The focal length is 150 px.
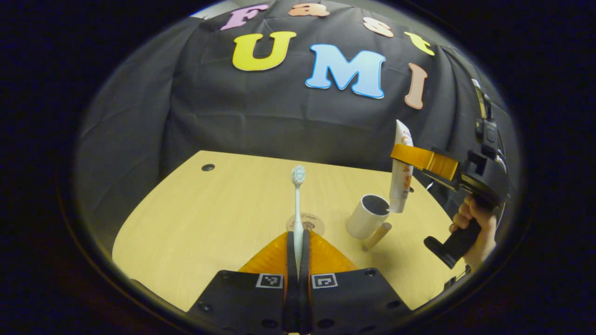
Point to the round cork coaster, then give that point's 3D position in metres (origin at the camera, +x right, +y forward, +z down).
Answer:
(311, 222), at (0.033, 0.368, 0.146)

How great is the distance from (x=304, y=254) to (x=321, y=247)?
0.69 inches

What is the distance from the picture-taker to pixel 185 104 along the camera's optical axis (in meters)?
0.684

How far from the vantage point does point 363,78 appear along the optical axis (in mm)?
587

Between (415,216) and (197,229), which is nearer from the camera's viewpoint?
(197,229)

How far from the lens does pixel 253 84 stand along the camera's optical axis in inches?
25.65

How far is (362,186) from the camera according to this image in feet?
1.867

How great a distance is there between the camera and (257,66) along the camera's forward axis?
592mm

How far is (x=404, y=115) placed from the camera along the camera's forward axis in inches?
25.66

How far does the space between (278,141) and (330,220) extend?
0.593 metres

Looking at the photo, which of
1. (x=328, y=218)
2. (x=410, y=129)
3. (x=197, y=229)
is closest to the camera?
(x=197, y=229)

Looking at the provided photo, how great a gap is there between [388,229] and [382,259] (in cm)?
11.3

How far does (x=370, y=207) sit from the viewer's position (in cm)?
35.3

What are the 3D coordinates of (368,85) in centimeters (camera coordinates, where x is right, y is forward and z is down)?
(37.4, 60.3, -53.5)

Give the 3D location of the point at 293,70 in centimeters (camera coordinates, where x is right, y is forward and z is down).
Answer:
(-2.9, 60.8, -61.0)

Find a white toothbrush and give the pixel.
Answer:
(297, 200)

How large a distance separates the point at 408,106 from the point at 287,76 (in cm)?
71.4

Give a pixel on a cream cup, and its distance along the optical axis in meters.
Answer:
(367, 216), 0.292 meters

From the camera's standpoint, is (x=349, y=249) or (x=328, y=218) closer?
(x=349, y=249)

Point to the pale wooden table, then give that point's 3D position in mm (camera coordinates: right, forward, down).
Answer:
(209, 218), at (-231, 321, 135)

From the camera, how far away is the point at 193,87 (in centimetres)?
62.7

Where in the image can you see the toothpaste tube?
(402, 168)
